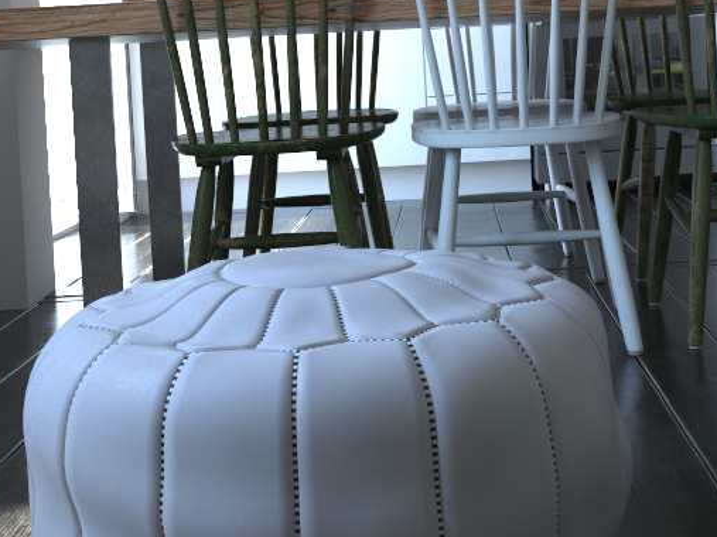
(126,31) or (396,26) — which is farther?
(396,26)

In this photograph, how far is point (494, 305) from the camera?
1.19m

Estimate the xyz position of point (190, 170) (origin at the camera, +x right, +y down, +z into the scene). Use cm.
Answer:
(-65, -39, 492)

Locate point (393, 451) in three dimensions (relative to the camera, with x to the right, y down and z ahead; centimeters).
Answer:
(3, 15, 106)

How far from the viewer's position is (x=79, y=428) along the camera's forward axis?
113 centimetres

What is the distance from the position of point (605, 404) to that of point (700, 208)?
4.27 ft

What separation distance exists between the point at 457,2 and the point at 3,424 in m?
1.09

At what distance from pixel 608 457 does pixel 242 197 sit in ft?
12.9

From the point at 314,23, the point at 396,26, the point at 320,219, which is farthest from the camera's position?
the point at 320,219

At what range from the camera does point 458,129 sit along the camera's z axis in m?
2.37

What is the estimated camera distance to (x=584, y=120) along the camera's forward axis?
2404 millimetres

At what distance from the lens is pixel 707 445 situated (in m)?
1.85

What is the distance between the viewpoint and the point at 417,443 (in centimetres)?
106

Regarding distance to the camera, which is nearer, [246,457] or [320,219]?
[246,457]

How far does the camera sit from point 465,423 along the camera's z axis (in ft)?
3.50

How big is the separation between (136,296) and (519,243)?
1.33 m

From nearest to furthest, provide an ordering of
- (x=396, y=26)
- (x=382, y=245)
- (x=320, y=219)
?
1. (x=396, y=26)
2. (x=382, y=245)
3. (x=320, y=219)

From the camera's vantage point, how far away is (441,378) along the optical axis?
1073mm

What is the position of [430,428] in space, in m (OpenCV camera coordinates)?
(0.06, 0.13, 1.07)

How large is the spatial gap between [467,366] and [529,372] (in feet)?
0.21

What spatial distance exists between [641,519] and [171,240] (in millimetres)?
1836

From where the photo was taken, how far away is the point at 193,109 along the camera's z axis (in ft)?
16.0

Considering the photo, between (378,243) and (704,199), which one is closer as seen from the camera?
(704,199)
